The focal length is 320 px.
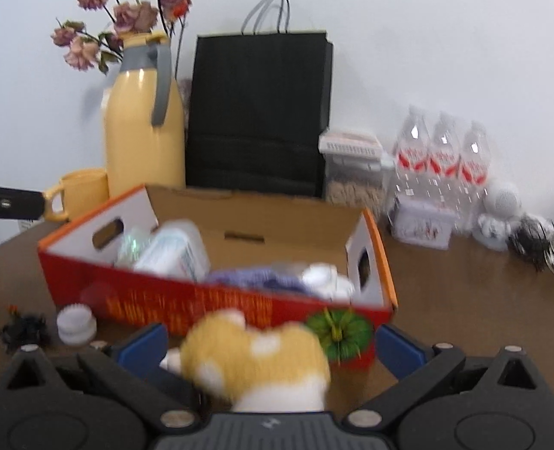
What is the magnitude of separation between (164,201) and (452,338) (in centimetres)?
42.7

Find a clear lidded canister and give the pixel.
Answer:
(353, 172)

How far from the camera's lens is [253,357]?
0.185 meters

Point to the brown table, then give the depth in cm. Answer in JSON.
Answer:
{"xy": [464, 296], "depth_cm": 35.9}

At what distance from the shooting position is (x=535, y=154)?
1.622ft

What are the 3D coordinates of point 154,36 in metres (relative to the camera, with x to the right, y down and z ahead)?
(-0.186, -0.295, 0.403)

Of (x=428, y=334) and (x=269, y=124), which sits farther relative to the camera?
(x=269, y=124)

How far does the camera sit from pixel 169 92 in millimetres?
457

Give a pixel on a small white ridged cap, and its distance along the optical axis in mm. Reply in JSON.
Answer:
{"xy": [76, 322], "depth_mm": 240}

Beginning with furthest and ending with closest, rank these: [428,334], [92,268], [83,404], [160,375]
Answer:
[428,334], [92,268], [160,375], [83,404]

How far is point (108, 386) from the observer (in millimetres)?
61

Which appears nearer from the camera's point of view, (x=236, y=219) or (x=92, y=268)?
(x=92, y=268)

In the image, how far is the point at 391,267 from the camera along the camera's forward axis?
422 mm

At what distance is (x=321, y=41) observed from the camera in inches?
17.77

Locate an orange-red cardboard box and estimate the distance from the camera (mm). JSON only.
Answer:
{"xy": [211, 305], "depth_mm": 232}

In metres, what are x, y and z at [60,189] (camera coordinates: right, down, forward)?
(-0.369, -0.068, 0.453)

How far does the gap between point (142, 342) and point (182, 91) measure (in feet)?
1.913

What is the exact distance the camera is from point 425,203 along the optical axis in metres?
0.513

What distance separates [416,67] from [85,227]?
0.615 m

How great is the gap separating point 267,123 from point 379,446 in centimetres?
54.1

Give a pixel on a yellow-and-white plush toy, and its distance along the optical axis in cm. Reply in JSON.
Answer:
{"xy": [254, 363], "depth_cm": 18.1}

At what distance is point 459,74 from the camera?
1.641 feet
